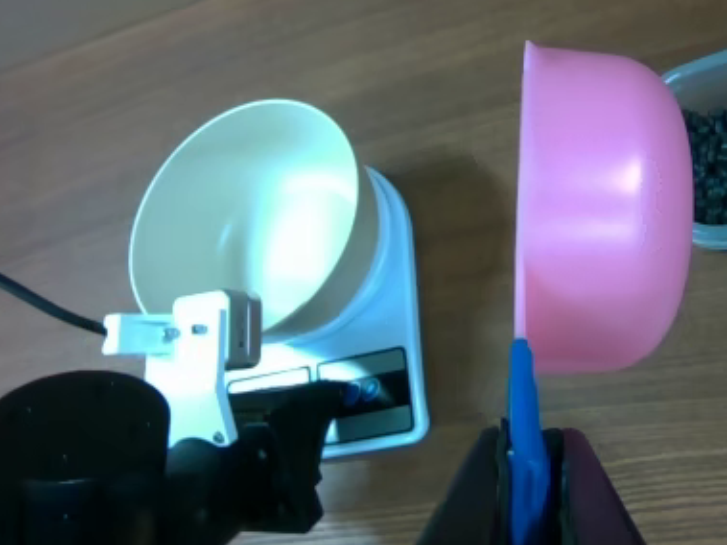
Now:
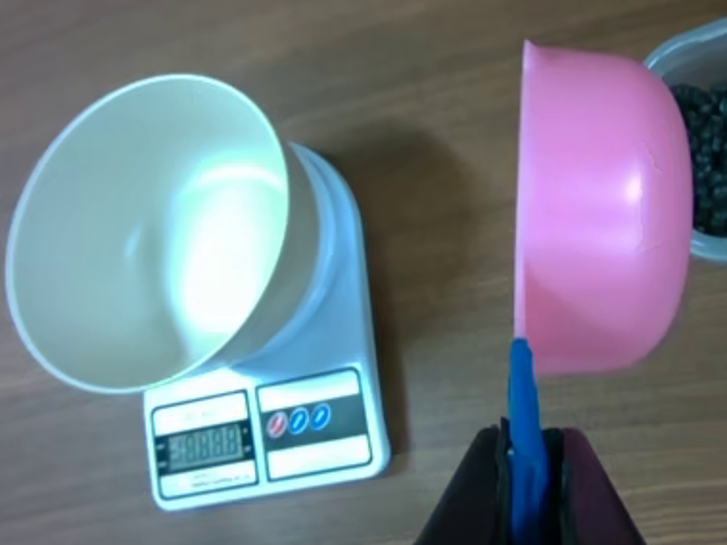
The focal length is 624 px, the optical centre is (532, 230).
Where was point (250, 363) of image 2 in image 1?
[312, 343]
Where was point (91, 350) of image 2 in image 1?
hidden
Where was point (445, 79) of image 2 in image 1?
[488, 113]
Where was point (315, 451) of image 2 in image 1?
[364, 420]
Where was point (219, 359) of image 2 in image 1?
[294, 321]
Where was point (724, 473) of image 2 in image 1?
[721, 443]
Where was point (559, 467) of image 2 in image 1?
on the gripper
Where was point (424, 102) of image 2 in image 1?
[470, 132]
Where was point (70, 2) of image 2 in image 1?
[181, 55]
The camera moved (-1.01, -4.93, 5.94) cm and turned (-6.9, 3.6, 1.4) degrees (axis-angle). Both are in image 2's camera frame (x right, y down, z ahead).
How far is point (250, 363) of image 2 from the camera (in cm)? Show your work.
Match in image 1: (312, 343)
Lens distortion: small
With the camera's turn undone = (312, 343) rotated by (6.9, -3.6, -1.4) degrees = (273, 274)
Parallax in y = 274 - 363 = -89 px
Pixels from centre = 274 - 230 = 44 px
Depth = (focal length * move down - pixels from centre * move ahead) / parallax = (624 * (-4.93) - 44 * 5.94) / (-89) = (-3076.32 - 261.36) / (-89) = -3337.68 / (-89) = 37.5 cm
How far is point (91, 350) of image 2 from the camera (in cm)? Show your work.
Match in image 1: hidden, so can't triangulate
Depth by eye ≈ 32.3 cm
